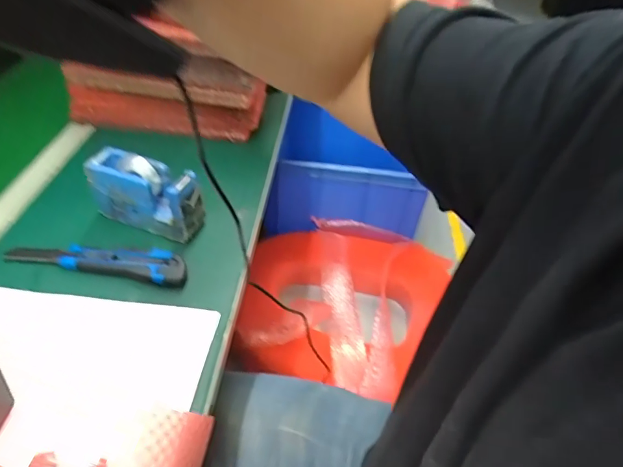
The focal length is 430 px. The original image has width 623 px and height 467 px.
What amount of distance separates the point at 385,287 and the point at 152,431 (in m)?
1.12

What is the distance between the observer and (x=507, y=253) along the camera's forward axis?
9.05 inches

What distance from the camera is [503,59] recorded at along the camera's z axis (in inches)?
9.28

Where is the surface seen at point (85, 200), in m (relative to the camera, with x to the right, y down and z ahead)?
(-0.286, -0.042, 0.549)

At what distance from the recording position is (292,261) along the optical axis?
1.40m

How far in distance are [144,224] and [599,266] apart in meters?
0.49

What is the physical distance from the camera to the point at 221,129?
693 mm

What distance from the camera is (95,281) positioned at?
48.3 centimetres

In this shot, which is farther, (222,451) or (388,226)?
(388,226)

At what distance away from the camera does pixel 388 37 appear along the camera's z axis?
0.26 meters

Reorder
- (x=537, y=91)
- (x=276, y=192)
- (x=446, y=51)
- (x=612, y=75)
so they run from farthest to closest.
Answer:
(x=276, y=192) → (x=446, y=51) → (x=537, y=91) → (x=612, y=75)

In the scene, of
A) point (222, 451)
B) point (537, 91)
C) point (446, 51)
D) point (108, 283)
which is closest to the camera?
point (537, 91)

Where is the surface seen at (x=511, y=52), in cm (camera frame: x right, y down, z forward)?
(10.8, -9.7, 23.3)

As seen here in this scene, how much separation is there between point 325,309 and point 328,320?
0.103 feet

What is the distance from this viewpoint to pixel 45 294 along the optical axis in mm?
466

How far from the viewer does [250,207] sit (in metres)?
0.71

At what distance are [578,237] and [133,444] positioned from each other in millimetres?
280

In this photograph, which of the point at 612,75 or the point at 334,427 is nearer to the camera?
the point at 612,75

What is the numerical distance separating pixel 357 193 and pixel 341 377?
1.823ft

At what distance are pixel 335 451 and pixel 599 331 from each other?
360 millimetres

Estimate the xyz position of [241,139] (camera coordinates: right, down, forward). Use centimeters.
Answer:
(-11.4, -15.2, 70.1)

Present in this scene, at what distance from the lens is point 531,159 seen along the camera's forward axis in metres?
0.23
